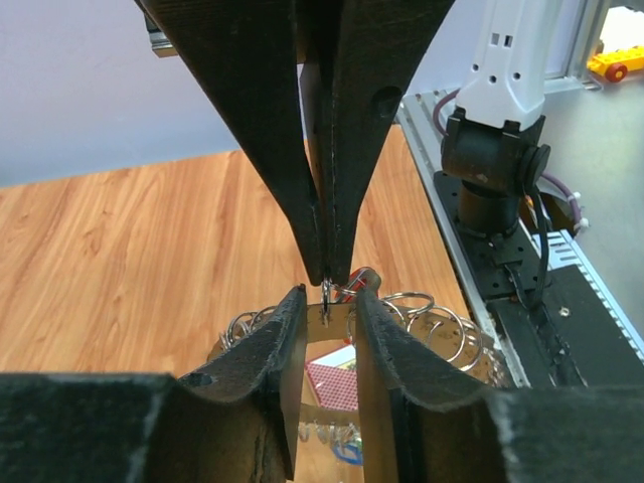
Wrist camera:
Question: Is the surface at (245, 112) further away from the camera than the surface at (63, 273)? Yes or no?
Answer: no

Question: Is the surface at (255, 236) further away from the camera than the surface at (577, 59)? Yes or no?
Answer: no

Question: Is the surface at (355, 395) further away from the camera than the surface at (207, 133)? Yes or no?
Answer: no

